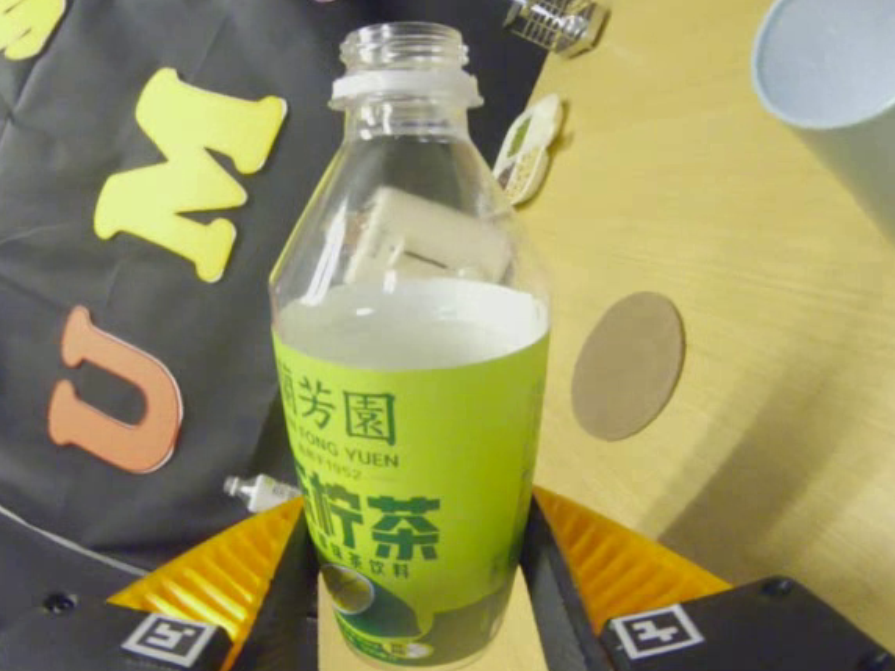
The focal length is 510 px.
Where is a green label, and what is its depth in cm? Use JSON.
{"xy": [416, 440], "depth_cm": 9.1}
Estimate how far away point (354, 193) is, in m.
0.10
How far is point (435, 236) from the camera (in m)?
0.09
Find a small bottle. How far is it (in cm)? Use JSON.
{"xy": [410, 279], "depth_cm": 9.1}
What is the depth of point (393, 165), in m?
0.10
